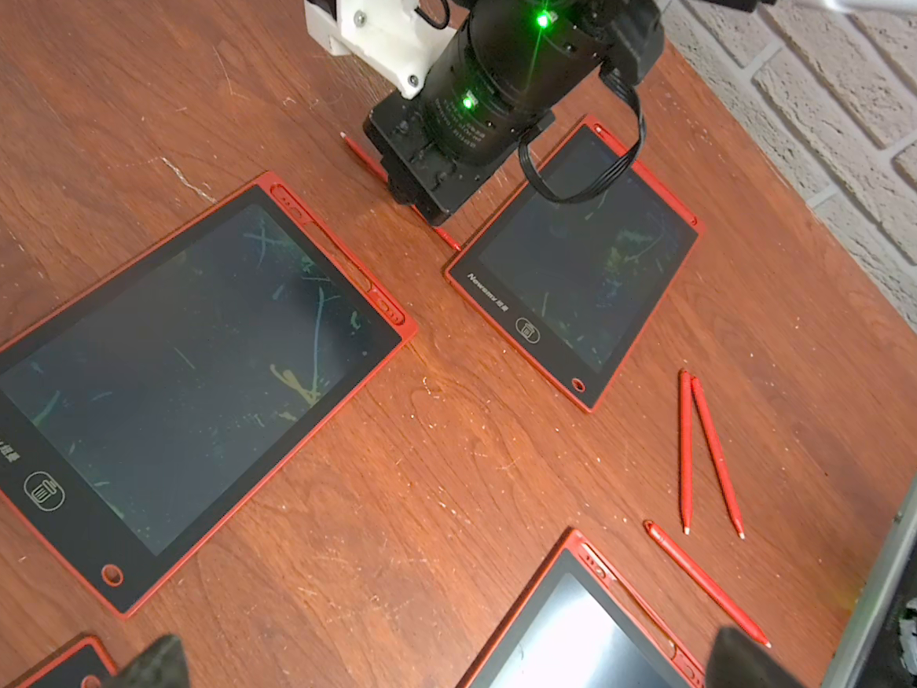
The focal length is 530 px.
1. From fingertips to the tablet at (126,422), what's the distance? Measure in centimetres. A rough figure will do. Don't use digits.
Twenty-six centimetres.
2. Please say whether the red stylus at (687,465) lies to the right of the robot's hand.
Yes.
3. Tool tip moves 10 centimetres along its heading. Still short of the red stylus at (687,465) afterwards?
Yes.
